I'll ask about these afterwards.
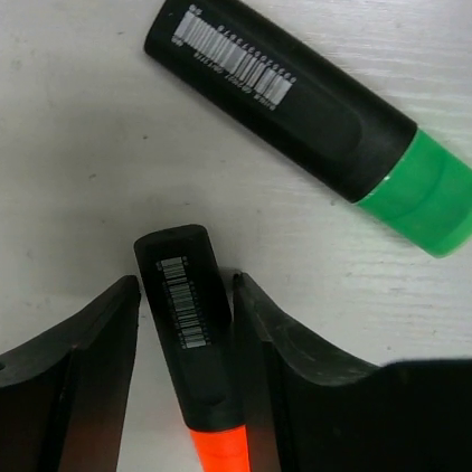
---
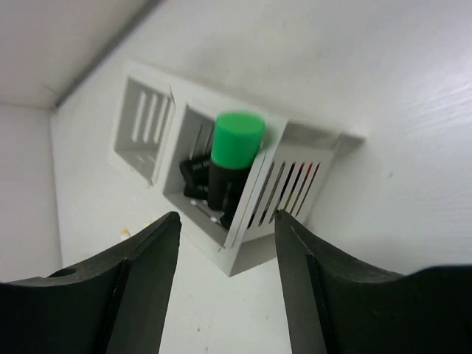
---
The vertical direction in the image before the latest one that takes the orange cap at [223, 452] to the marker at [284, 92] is up.
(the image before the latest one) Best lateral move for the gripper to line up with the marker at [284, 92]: right.
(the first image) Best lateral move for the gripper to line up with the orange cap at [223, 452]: right.
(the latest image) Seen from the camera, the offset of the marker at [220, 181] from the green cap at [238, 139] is 1.1 centimeters left, 2.3 centimeters down and 2.5 centimeters forward.
